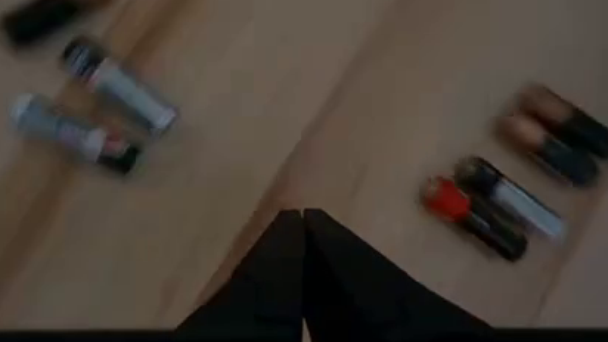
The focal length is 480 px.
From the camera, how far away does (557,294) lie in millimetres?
235

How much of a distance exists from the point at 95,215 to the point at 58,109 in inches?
1.75

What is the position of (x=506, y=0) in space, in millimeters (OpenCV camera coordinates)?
(96, -81, 233)

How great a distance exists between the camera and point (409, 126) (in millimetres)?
218

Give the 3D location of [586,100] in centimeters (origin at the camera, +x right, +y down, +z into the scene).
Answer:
(13.6, -3.4, 24.3)

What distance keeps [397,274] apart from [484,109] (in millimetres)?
173

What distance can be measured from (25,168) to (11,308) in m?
0.054

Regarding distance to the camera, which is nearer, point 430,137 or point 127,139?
point 127,139

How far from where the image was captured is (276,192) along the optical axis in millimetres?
202

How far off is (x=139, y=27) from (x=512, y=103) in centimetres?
17.2

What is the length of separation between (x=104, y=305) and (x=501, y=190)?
17.2 centimetres

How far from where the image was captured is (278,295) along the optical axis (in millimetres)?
67

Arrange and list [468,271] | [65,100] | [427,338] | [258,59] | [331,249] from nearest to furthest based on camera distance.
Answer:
1. [427,338]
2. [331,249]
3. [65,100]
4. [258,59]
5. [468,271]

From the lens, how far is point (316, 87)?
0.207 metres

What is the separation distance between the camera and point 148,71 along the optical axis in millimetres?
189

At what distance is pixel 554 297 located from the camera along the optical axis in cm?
23.5

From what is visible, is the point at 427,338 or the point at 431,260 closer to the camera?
the point at 427,338

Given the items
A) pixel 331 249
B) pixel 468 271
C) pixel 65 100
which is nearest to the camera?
pixel 331 249

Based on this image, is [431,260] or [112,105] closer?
[112,105]

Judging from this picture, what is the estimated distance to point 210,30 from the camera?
7.70 inches

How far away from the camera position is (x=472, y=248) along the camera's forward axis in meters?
0.225

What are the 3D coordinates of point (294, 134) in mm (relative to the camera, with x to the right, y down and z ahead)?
(-5, -16, 204)

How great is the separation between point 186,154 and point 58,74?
6.0cm
